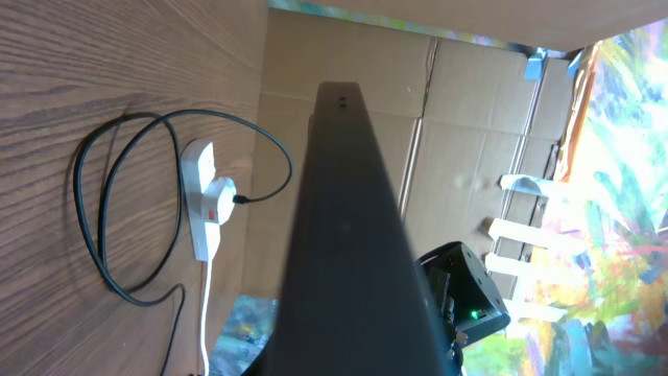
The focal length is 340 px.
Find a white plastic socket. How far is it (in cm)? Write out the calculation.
Location: (210, 193)
Edge pixels: (186, 202), (233, 195)
Span in the image = √((233 - 186)² + (202 - 195)²) = 48 px
Physical span ≈ 6.5 cm
Distance from the camera = focal length · physical span / span in the image = 340 · 6.5 / 48 = 46.0 cm
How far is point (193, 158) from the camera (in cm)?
44.0
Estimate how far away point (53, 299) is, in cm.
24.4
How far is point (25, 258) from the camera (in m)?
0.214
